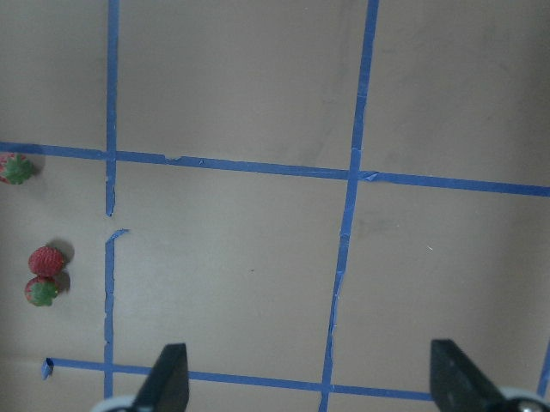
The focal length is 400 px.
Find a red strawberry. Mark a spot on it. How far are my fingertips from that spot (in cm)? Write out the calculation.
Where the fingertips would meet: at (306, 350), depth ≈ 16.0 cm
Red strawberry: at (46, 261), depth ≈ 40.3 cm
Forward = object depth - fingertip depth = 40.3 - 16.0 = 24.3 cm
Right of the fingertips ≈ -24.4 cm
Down from the fingertips ≈ -0.3 cm
Total distance = √(forward² + right² + down²) = √(24.3² + (-24.4)² + (-0.3)²) = 34.4 cm
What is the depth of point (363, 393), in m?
0.44
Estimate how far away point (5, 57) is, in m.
0.39
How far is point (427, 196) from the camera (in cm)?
40.1
